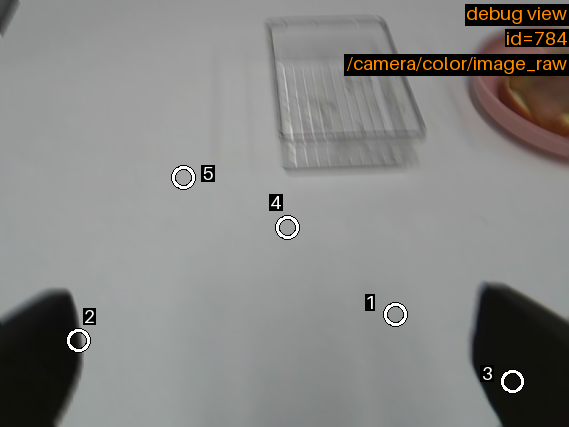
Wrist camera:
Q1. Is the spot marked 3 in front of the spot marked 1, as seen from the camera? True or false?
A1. true

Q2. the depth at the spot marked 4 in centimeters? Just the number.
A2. 43.9

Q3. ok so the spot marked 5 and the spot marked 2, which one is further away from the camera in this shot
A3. spot marked 5

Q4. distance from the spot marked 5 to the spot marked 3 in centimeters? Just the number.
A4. 39.4

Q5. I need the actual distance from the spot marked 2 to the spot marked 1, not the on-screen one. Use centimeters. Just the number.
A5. 30.6

